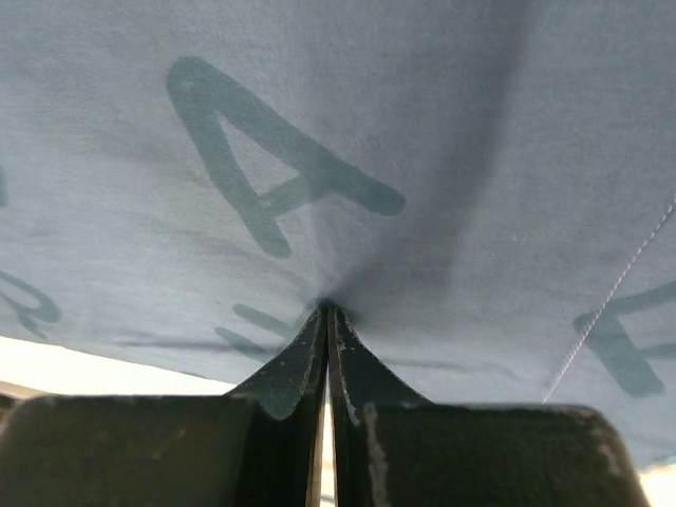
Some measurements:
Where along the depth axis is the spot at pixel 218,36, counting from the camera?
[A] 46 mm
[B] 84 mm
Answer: B
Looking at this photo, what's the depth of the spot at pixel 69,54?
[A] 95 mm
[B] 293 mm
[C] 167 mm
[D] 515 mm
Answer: A
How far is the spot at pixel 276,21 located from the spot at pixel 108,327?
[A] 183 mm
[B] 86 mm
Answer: A
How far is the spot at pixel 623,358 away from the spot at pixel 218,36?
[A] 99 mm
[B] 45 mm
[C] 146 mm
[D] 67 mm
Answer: C
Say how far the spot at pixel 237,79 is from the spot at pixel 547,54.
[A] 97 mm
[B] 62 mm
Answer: B
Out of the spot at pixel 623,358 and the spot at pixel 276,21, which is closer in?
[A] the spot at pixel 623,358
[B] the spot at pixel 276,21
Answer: B
